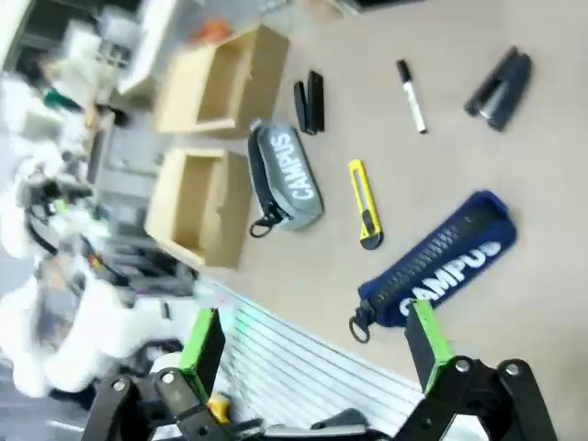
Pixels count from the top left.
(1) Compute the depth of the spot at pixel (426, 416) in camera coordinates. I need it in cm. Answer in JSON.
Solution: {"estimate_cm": 7.5}
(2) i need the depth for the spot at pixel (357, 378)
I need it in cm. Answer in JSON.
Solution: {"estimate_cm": 64.0}
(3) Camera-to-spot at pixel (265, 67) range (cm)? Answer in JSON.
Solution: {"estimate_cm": 64.8}
